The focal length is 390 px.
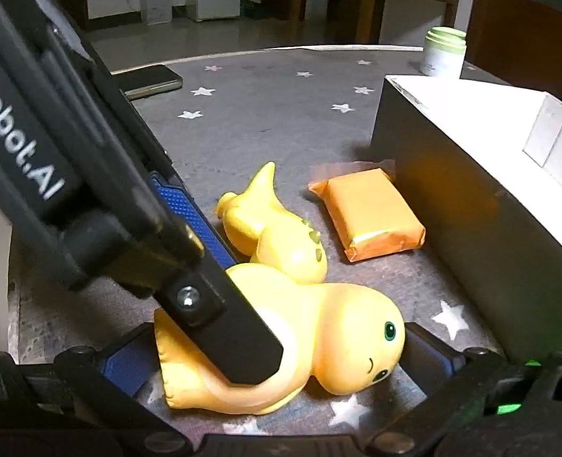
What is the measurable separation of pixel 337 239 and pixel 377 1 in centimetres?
285.2

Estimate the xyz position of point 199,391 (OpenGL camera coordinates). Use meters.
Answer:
(-0.026, -0.051, -0.113)

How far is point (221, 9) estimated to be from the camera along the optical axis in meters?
3.60

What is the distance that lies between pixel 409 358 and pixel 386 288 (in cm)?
7.9

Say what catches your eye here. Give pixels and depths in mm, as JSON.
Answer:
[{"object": "orange packet", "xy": [370, 213], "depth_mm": 210}, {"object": "green lid", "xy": [445, 44], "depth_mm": 467}, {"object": "dark phone", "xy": [150, 79], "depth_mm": 394}, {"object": "white box", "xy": [517, 205], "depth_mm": 147}]

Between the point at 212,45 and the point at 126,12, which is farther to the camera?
the point at 126,12

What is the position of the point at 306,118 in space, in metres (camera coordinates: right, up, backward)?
(0.023, 0.100, -0.348)

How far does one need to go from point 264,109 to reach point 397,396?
0.934ft

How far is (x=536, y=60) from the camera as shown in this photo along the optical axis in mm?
1757

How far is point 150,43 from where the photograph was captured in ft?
9.95

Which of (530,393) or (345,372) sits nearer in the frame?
(530,393)

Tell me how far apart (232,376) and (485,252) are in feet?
0.45

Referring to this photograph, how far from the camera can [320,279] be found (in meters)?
0.17

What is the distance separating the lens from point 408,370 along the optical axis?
0.12m

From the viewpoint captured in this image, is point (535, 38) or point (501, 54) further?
point (501, 54)

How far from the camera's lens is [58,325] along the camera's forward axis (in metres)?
0.16

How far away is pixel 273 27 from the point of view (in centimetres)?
349.6

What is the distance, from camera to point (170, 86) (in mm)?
386
